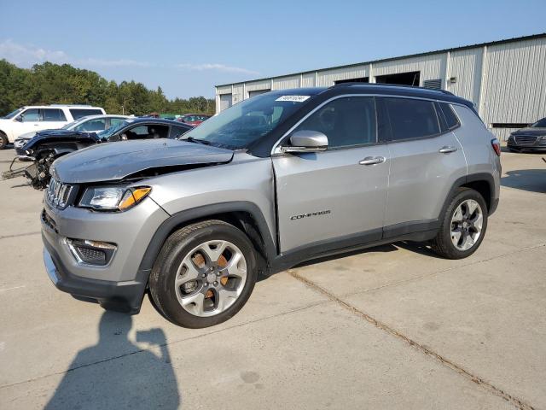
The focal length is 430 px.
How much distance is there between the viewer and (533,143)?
14.9 meters

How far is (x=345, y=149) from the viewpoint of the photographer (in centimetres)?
373

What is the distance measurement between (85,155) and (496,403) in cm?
328

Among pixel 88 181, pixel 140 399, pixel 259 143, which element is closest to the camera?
pixel 140 399

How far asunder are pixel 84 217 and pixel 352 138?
2.28 meters

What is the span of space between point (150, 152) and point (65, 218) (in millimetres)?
763

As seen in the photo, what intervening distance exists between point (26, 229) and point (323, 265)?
14.1ft

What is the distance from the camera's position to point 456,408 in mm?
2361

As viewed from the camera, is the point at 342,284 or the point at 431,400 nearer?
the point at 431,400

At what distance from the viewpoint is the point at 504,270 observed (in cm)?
443

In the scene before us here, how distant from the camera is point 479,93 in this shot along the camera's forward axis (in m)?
22.6

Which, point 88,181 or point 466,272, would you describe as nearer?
point 88,181

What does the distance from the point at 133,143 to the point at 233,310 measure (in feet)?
5.56

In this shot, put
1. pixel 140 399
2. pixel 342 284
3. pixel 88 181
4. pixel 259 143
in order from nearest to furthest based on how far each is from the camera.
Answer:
pixel 140 399 → pixel 88 181 → pixel 259 143 → pixel 342 284

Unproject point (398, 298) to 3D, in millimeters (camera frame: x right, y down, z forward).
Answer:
(1097, 814, 3760)

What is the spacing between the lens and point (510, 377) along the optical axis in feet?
8.64

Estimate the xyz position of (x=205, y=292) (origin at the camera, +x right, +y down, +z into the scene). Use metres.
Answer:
(-0.50, 0.64, 3.15)

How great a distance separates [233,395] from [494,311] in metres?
2.30

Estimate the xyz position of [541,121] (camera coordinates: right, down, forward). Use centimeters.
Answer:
(999, -310, 1606)

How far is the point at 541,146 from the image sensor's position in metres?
14.8

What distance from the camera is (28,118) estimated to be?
1859 cm

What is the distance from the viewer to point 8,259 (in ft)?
15.7

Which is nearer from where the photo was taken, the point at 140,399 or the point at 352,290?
the point at 140,399
